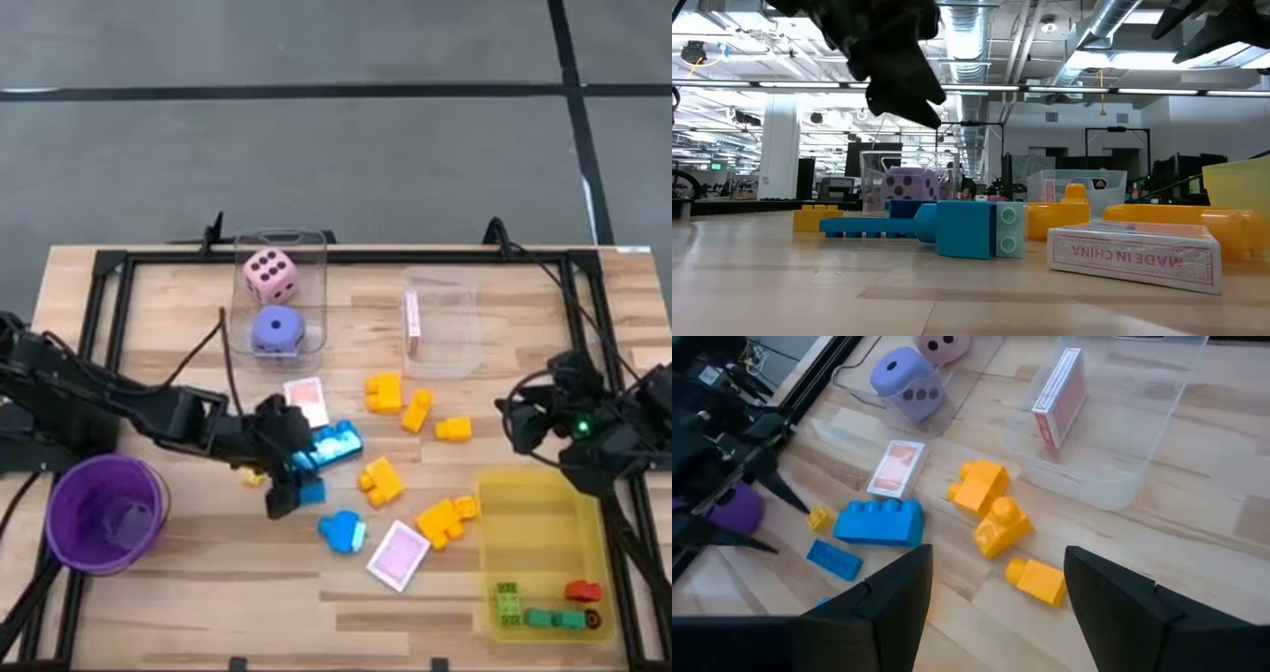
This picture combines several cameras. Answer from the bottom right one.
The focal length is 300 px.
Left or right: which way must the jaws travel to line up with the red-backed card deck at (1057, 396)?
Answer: right
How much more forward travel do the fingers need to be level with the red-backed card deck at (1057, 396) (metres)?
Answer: 0.246 m
